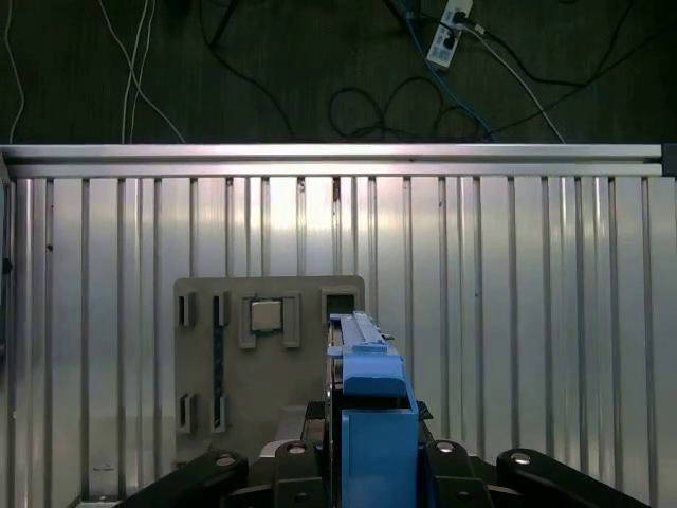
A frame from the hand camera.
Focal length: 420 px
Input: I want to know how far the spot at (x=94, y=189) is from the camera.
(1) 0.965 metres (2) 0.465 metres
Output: 2
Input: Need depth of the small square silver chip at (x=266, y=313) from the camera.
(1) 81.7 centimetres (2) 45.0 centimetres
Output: 2
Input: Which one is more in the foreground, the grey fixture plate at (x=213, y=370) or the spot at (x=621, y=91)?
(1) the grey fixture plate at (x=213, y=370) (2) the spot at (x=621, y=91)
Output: 1
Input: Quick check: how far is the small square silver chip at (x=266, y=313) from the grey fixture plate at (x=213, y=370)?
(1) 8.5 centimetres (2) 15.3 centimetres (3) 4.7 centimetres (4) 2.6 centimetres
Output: 1
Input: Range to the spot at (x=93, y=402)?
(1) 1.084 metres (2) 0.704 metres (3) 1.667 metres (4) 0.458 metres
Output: 4
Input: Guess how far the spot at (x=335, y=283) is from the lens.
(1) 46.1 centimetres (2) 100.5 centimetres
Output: 1
